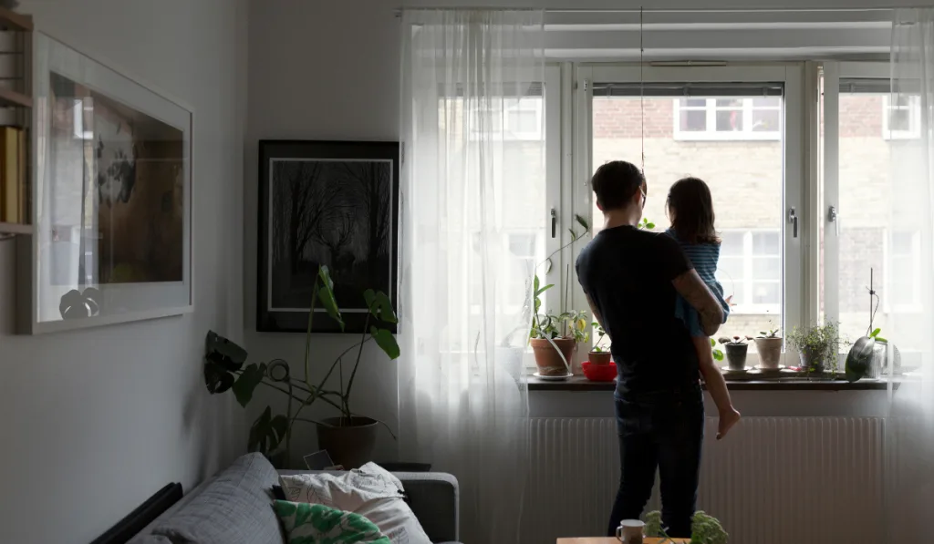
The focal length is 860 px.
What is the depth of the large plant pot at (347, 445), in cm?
312.1
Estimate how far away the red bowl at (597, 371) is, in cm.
351.6
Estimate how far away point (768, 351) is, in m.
3.617
